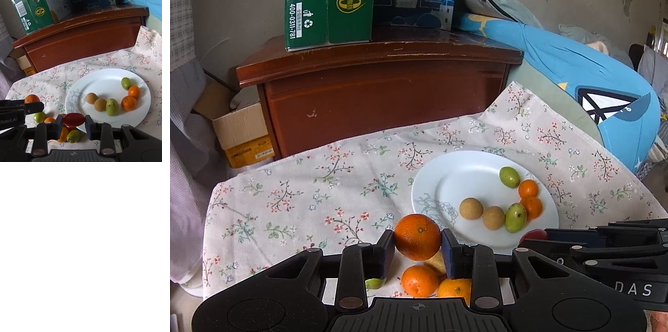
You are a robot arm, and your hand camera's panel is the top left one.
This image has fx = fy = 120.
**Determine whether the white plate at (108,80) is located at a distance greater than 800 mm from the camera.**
No.

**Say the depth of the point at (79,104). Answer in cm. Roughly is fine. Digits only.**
28

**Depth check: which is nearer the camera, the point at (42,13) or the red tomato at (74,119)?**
red tomato at (74,119)

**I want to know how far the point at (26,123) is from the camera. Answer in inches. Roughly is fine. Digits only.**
11

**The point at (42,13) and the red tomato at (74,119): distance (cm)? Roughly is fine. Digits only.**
33

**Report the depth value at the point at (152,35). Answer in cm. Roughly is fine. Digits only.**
30

